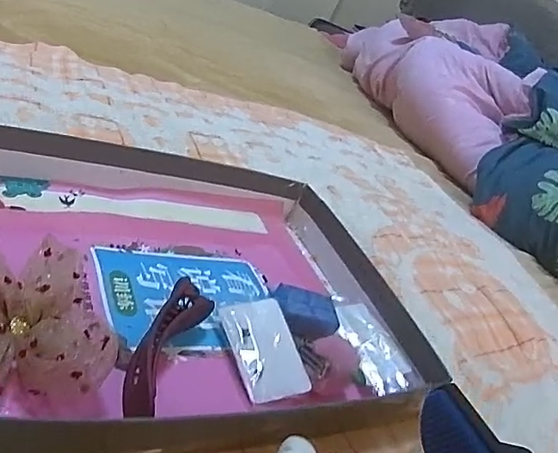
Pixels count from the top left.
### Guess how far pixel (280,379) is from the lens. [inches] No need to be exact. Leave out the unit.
12

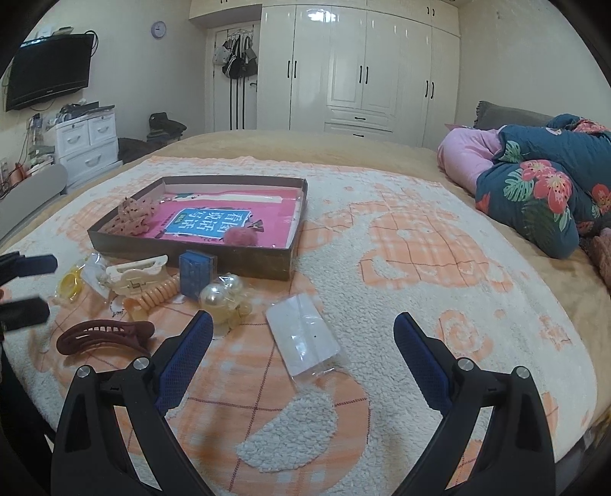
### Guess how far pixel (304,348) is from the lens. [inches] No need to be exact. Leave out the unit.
6

